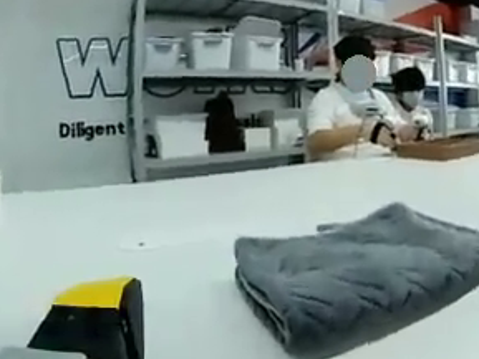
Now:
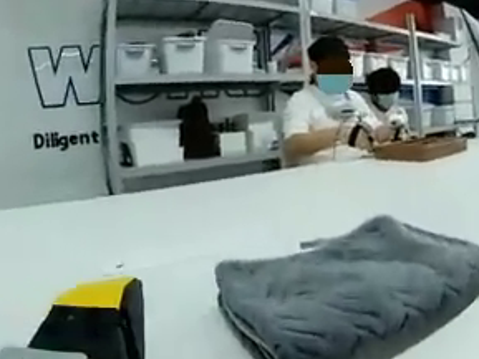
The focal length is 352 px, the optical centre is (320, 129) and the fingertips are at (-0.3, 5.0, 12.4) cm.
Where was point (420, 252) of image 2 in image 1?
[429, 238]
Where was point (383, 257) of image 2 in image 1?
[394, 241]
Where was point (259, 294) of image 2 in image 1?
[273, 267]
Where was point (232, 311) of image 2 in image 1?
[247, 281]
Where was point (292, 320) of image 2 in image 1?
[301, 288]
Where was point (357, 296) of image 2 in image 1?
[364, 272]
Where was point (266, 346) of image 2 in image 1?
[275, 311]
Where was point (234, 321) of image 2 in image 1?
[248, 291]
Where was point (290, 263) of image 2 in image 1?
[305, 243]
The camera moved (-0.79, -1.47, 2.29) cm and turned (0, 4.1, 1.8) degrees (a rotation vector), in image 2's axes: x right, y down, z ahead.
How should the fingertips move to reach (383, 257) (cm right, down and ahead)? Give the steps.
Match in image 1: (394, 241)
Lens distortion: too large to triangulate
Depth by eye ≈ 35.8 cm
Right of the camera ≈ 6.8 cm
Down from the camera ≈ 13.9 cm
From the fingertips = (right, down, depth) - fingertips = (6.8, 13.9, 35.8) - (-0.3, 5.0, 12.4) = (7.1, 8.9, 23.4) cm
Between the fingers? no
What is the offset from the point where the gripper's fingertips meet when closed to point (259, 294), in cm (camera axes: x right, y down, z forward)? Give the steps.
Match in image 1: (273, 267)
Lens distortion: too large to triangulate
Depth by eye ≈ 28.5 cm
Right of the camera ≈ -5.4 cm
Down from the camera ≈ 14.7 cm
From the fingertips = (right, down, depth) - fingertips = (-5.4, 14.7, 28.5) - (-0.3, 5.0, 12.4) = (-5.1, 9.7, 16.1) cm
Between the fingers? no
